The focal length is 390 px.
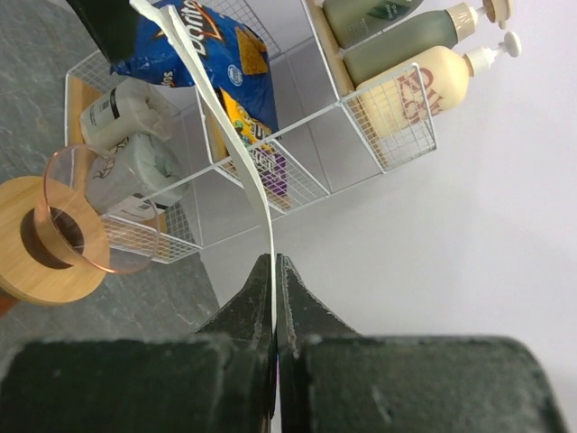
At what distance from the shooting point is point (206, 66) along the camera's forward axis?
487 millimetres

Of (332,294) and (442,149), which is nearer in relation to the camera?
(442,149)

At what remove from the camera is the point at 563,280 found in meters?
0.590

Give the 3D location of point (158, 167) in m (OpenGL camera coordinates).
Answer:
(-0.188, 0.071, -0.556)

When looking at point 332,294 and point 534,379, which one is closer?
point 534,379

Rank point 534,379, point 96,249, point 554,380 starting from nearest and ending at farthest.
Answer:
point 534,379
point 96,249
point 554,380

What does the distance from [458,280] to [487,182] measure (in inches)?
6.49

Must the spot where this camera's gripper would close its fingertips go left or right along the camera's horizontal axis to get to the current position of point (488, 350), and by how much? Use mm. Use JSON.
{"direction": "right", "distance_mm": 23}

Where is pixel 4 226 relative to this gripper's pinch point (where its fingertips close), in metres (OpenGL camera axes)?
(-0.223, 0.010, -0.156)

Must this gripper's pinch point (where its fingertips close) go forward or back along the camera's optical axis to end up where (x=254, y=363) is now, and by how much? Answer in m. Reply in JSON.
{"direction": "back", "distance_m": 0.107}

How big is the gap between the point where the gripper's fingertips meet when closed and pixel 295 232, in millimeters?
580

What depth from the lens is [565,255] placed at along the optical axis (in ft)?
1.928

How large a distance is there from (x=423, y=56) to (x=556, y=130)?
281mm

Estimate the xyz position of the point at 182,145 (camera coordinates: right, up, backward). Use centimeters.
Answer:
(-18.3, 12.3, -66.9)

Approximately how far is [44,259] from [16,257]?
22 millimetres

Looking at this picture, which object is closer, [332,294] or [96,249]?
[96,249]

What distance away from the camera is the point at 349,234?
0.697 m

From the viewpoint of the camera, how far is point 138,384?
0.031 meters

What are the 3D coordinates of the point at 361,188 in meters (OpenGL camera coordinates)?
(0.129, 0.048, -0.687)

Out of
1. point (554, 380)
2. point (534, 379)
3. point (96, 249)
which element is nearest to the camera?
point (534, 379)

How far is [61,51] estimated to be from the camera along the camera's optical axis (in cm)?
64.8

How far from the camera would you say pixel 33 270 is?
12.33 inches

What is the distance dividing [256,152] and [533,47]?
46.1 cm

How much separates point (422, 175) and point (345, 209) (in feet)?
0.463

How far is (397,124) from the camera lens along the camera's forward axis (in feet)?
1.576

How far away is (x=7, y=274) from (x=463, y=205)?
23.99 inches

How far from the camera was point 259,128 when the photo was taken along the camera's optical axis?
0.538 m
